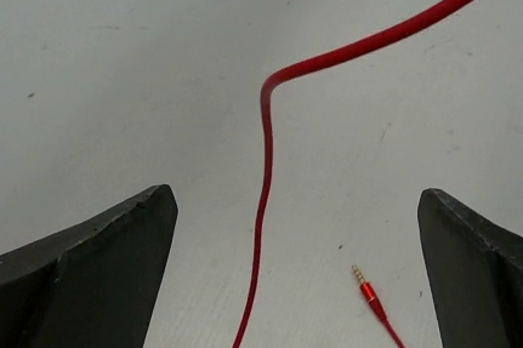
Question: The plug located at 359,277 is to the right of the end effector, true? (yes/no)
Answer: yes

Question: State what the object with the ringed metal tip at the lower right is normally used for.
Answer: Connecting audio devices

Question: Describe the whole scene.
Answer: A red cable runs across a pale, slightly marked surface, bending sharply near the upper middle of the view. At the lower right lies a red audio jack with a gold-coloured metal tip, attached to a red cable. Two dark gripper fingers reach in from the left and right edges.

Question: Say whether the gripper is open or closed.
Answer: The gripper is open.

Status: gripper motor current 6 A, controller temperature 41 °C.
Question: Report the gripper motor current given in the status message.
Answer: 6 A

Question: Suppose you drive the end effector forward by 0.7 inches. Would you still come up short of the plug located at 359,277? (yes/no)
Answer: yes

